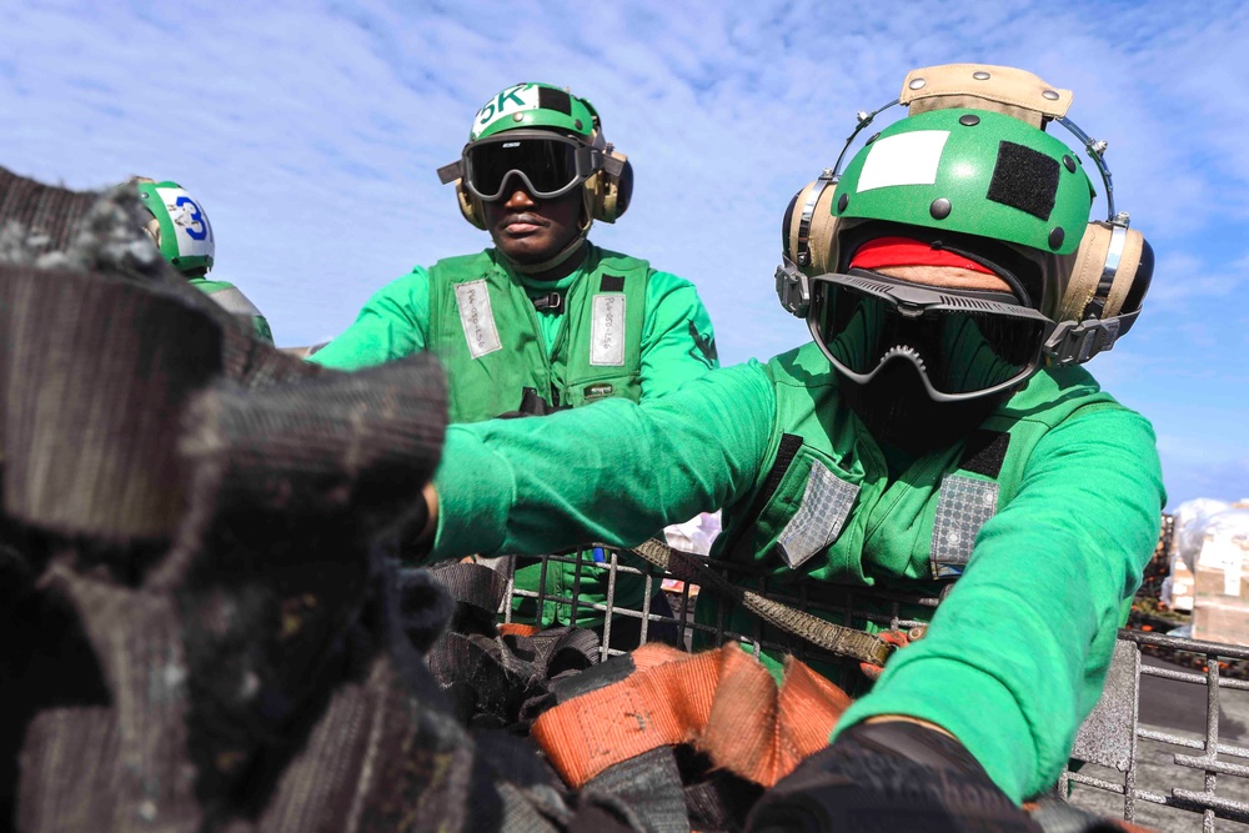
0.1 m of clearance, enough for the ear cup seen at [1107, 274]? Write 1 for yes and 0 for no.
1
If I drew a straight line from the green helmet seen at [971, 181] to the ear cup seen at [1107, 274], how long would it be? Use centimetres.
~15.6 cm
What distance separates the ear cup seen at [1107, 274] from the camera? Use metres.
~1.107 m
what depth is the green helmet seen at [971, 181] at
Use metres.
~1.063 m
